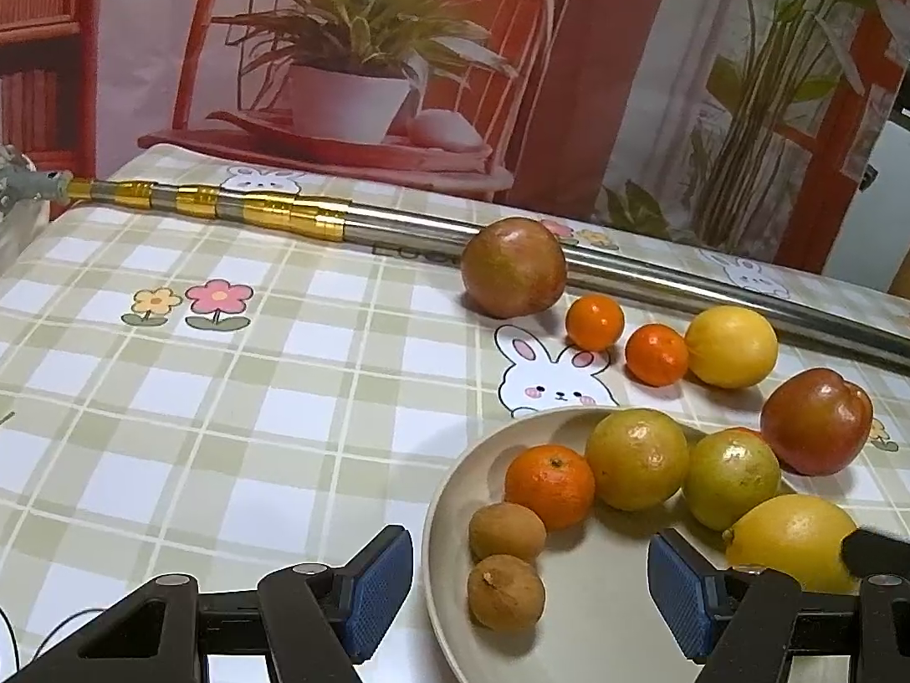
If this photo were mirrored horizontally, which would appear on the left, the red fruit at (817, 422) or the reddish-brown fruit at (514, 269)? -> The red fruit
If I want to set a napkin beside the reddish-brown fruit at (514, 269) on the side away from the lemon, which side of the reddish-brown fruit at (514, 269) is that in the image, right or left? -> Left
